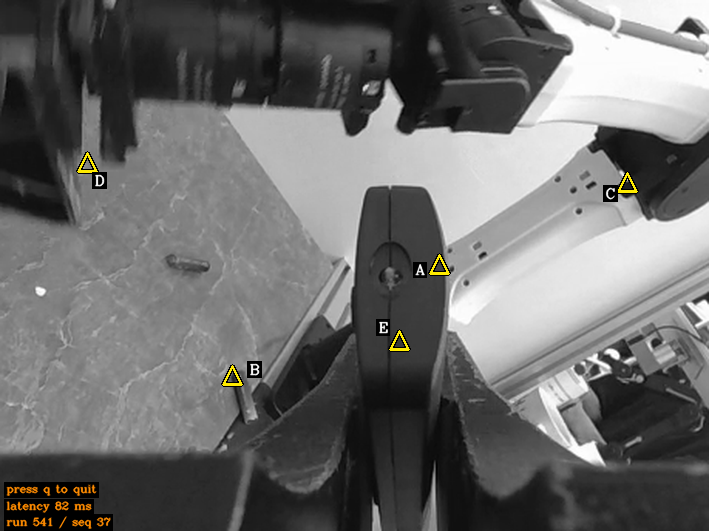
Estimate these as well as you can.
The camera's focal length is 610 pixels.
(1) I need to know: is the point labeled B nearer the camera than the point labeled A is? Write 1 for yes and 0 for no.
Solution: 0
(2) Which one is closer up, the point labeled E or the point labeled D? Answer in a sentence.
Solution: Between the point labeled E and the point labeled D, the lens is nearest to the point labeled E.
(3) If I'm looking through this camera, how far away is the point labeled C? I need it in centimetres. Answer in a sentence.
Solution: Relative to the camera, the point labeled C sits at a depth of 44.5 centimeters.
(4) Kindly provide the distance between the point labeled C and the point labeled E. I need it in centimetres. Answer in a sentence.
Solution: The distance separating the point labeled C and the point labeled E is roughly 41.9 centimeters.
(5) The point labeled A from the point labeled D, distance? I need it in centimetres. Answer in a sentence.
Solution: A string stretched from the point labeled A to the point labeled D would measure 46.1 centimeters.
